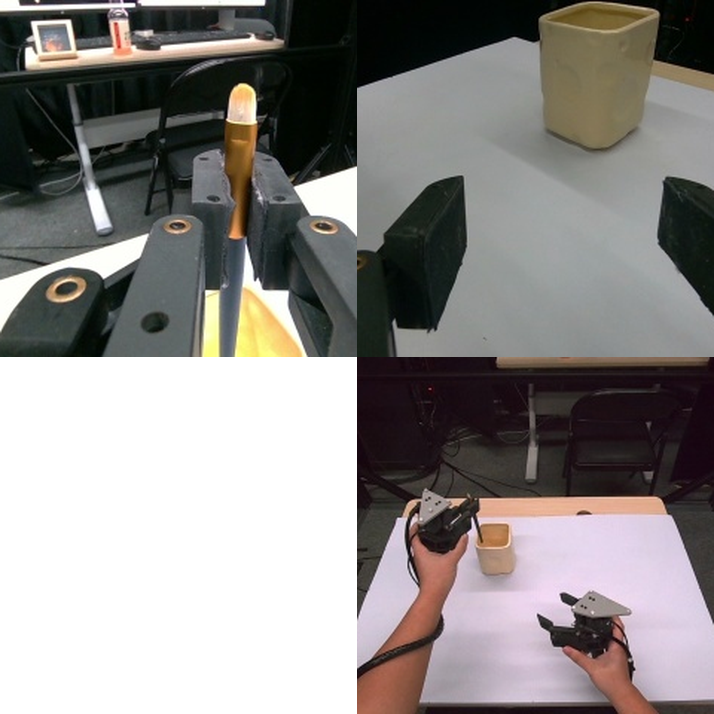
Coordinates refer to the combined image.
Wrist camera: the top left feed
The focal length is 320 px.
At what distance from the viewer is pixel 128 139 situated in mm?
1728

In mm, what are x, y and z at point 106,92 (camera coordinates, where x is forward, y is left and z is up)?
(1754, 375, 452)

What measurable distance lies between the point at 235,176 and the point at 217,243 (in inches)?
0.95

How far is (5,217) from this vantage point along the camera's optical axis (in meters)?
1.63

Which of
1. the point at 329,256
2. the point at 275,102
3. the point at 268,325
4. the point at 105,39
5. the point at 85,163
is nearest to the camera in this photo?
the point at 329,256

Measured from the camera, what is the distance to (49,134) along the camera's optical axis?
6.014ft

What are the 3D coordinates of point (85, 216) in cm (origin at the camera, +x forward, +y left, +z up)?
(160.3, 44.0, -18.2)

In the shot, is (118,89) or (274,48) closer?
(274,48)

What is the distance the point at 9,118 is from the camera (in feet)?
4.95

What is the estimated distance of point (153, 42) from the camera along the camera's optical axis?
1228 mm

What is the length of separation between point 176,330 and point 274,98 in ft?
3.82

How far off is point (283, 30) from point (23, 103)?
1302mm

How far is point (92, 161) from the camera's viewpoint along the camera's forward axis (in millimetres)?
1976

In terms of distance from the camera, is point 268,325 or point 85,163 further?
point 85,163

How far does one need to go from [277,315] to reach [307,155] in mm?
1418

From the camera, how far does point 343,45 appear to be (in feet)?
3.92

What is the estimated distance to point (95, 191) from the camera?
5.531 ft

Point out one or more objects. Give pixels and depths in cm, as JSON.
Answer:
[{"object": "brush", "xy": [242, 142], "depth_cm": 9.4}]
